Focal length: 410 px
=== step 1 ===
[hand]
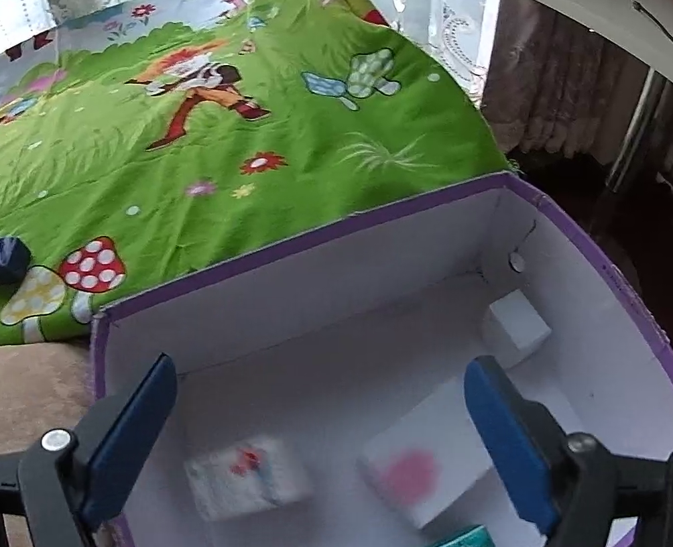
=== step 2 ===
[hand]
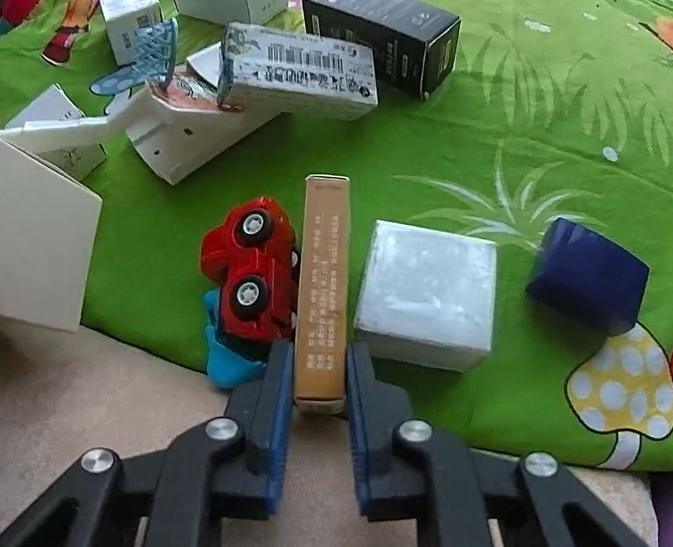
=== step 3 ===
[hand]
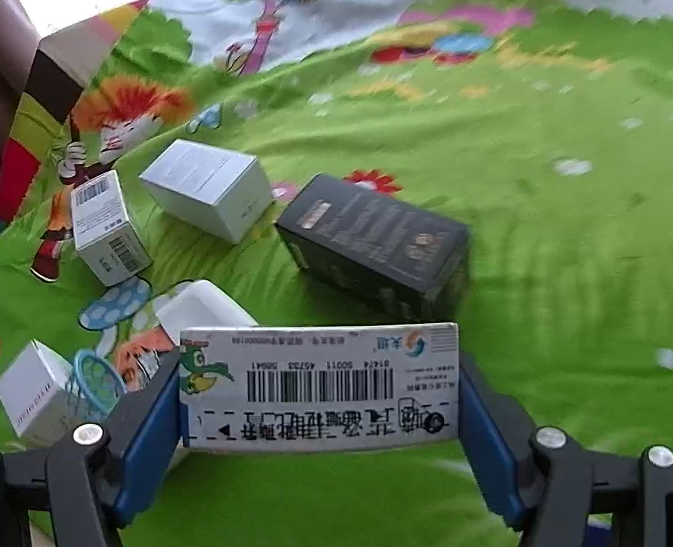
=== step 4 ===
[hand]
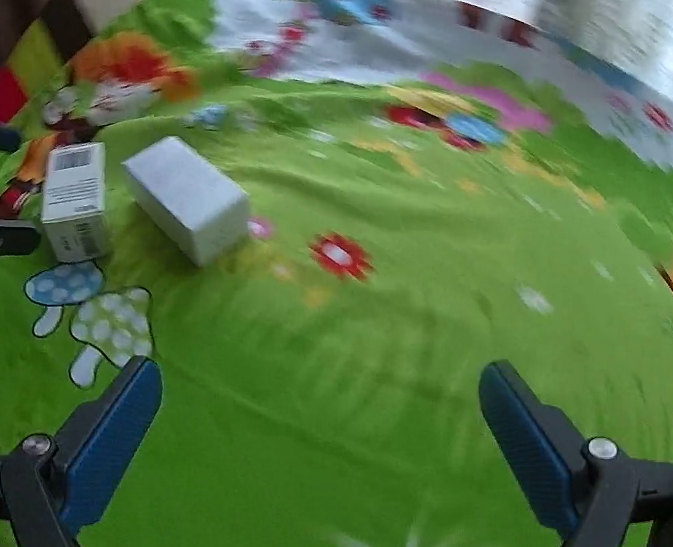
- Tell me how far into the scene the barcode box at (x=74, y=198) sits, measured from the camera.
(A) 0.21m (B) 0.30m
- A
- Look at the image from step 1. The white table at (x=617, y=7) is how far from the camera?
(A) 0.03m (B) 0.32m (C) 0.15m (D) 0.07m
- B
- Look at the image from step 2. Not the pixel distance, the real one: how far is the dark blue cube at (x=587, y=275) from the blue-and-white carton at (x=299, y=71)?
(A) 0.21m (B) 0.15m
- B
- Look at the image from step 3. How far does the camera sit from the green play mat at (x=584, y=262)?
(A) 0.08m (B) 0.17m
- B
